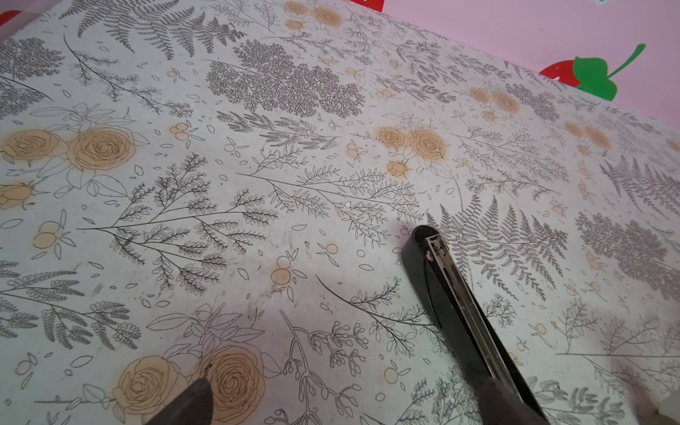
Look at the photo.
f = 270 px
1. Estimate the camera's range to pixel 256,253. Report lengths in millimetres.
Depth: 193 mm.
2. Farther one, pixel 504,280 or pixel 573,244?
That's pixel 573,244.
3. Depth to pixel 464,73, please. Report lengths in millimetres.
Depth: 392 mm.
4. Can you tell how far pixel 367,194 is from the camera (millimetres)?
Pixel 367,194 sits about 242 mm away.
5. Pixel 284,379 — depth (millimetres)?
155 mm from the camera.
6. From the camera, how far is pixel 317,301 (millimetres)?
I'd estimate 183 mm.
